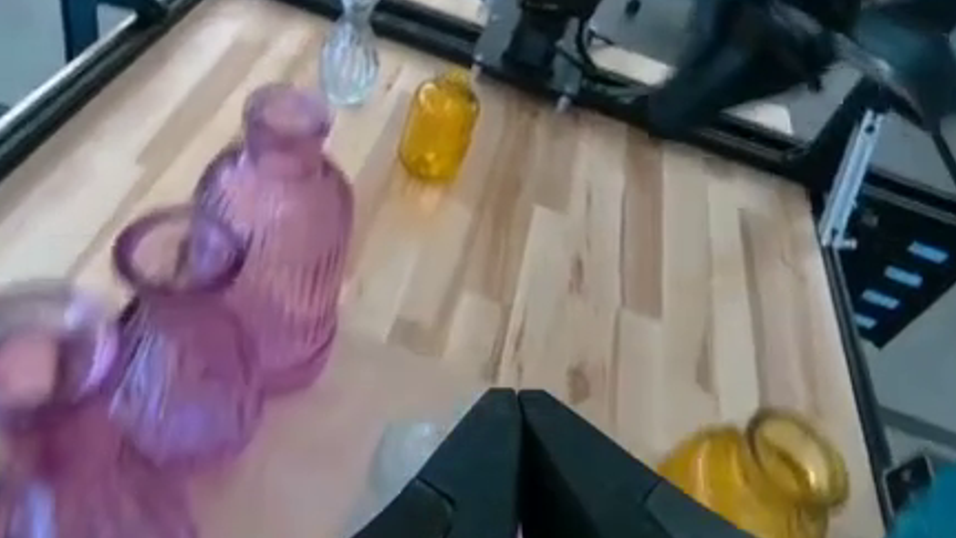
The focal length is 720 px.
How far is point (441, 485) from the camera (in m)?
0.072
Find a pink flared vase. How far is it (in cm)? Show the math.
Position in the image: (191, 381)
Edges: (188, 207), (188, 461)
Span in pixels = 461 − 207 = 254 px
Real span ≈ 8.8 cm
Depth = focal length × real span / span in pixels = 720 × 8.8 / 254 = 24.9 cm
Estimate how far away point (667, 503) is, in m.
0.069
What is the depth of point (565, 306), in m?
0.613
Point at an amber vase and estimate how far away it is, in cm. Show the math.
Position in the image: (441, 122)
Edges: (424, 180), (456, 69)
Span in pixels = √((456 − 424)² + (180 − 69)²) = 116 px
Real span ≈ 10.4 cm
Depth = focal length × real span / span in pixels = 720 × 10.4 / 116 = 64.6 cm
